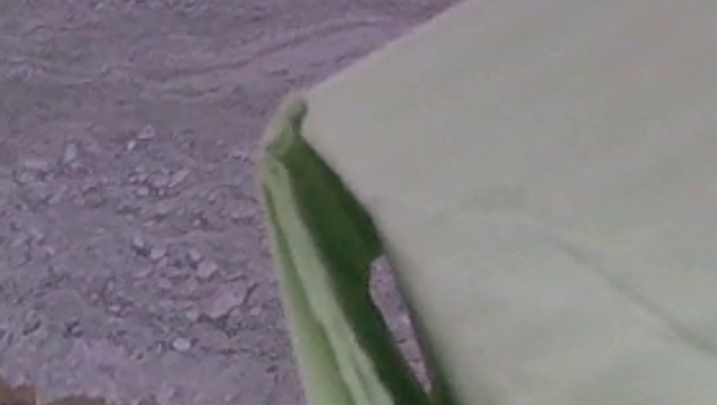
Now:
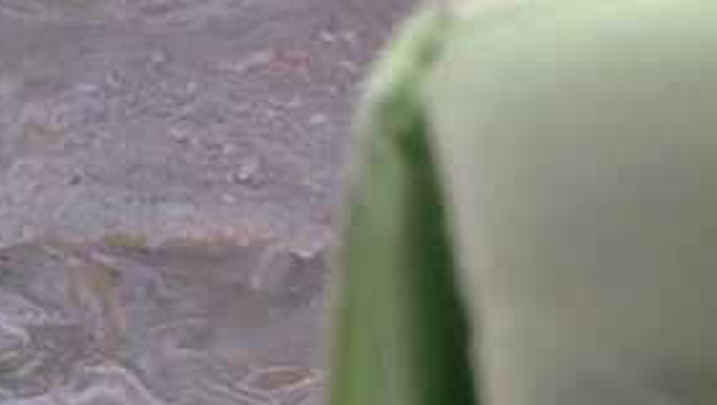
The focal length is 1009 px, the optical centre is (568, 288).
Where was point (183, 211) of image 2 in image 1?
[105, 355]
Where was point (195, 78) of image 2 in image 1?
[190, 164]
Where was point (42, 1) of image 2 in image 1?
[22, 52]
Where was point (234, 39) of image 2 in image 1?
[262, 118]
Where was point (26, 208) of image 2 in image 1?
out of view
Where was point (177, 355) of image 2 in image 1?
out of view
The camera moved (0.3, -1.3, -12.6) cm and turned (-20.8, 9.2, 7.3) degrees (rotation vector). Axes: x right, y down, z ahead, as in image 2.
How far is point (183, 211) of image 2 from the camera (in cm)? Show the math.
Same point in image 1: (105, 355)
Lens distortion: small
Corrected for the turn = (105, 355) rotated by (20.8, -9.2, -7.3) degrees = (-141, 48)
Shift in x = -141 - 183 = -324 px
Pixels from centre = -141 - 568 = -709 px
Depth = (focal length * move right - pixels from centre * move ahead) / shift = (1009 * 0.3 - (-709) * (-12.6)) / (-324) = (302.7 - 8933.4) / (-324) = -8630.7 / (-324) = 26.6 cm
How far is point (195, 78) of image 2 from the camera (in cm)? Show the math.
Same point in image 1: (190, 164)
Lens distortion: small
Corrected for the turn = (190, 164) rotated by (20.8, -9.2, -7.3) degrees = (-111, -199)
Shift in x = -111 - 195 = -306 px
Pixels from centre = -111 - 568 = -679 px
Depth = (focal length * move right - pixels from centre * move ahead) / shift = (1009 * 0.3 - (-679) * (-12.6)) / (-306) = (302.7 - 8555.4) / (-306) = -8252.7 / (-306) = 27.0 cm
